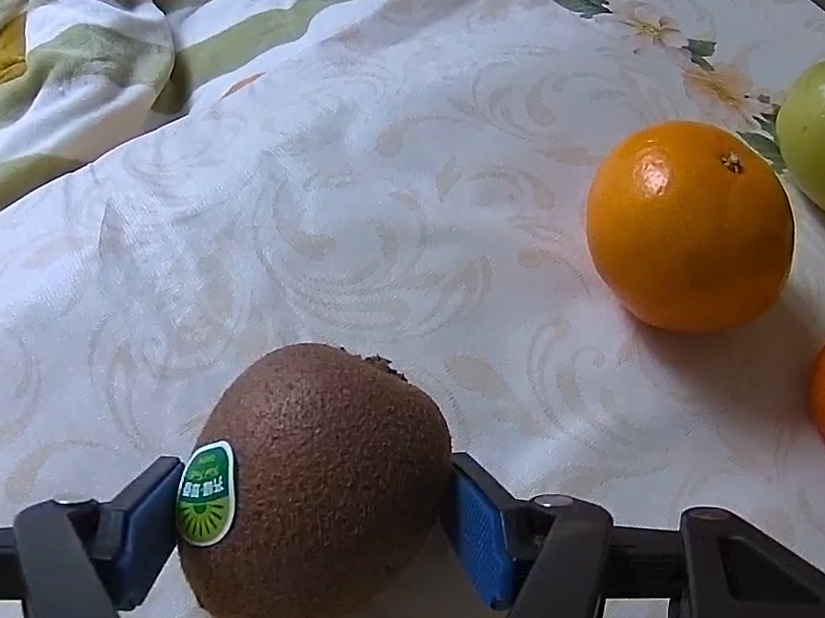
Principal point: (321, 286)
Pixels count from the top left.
What translation vector, in inches, points from the camera to the brown kiwi? Axes: x right, y up, z forward.
=> (0.0, -1.3, 5.0)
Output the position of the green sticker relative to the camera: x, y, z in inches, axes x right, y up, z forward.
=> (-0.8, -1.4, 5.1)
